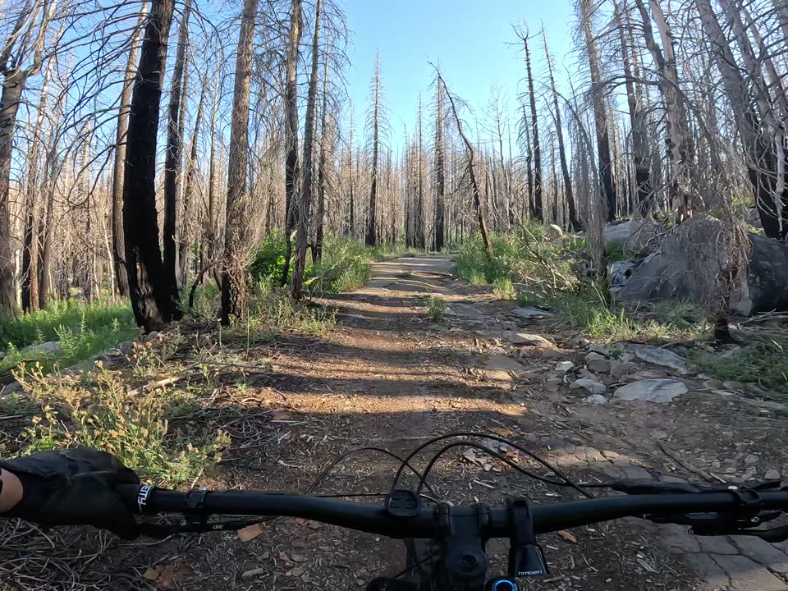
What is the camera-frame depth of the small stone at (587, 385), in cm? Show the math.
Edge pixels: (571, 383), (606, 392)
Actual span across the view: about 34.2 cm
Span in pixels = sqrt((606 - 571)^2 + (392 - 383)^2) = 36 px
Focal length: about 500 px
Distance from the camera = focal length * actual span / span in pixels = 500 * 34.2 / 36 = 475.0 cm
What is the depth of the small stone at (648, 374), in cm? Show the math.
Edge pixels: (628, 375), (667, 373)
Actual span across the view: about 37.8 cm
Span in pixels = sqrt((667 - 628)^2 + (375 - 373)^2) = 39 px
Distance from the camera = focal length * actual span / span in pixels = 500 * 37.8 / 39 = 484.6 cm
